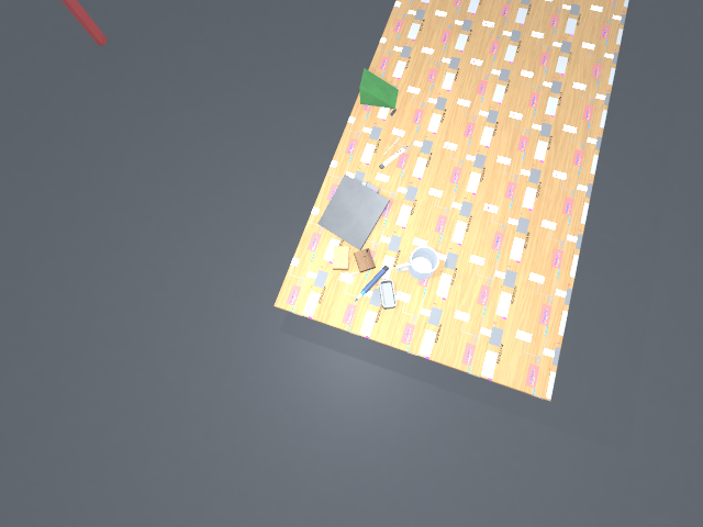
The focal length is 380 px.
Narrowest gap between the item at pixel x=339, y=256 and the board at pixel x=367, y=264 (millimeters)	14
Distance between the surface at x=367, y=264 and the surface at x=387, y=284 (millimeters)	88
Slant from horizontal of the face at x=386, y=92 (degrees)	34
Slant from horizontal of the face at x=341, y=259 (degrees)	0
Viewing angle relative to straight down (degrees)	16
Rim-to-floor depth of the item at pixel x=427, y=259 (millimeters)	85
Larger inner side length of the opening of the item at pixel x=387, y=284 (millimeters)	76
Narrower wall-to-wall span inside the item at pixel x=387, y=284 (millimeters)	35
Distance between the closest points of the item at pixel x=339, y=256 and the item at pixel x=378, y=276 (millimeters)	74
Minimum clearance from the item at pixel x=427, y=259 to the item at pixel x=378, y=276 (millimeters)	31
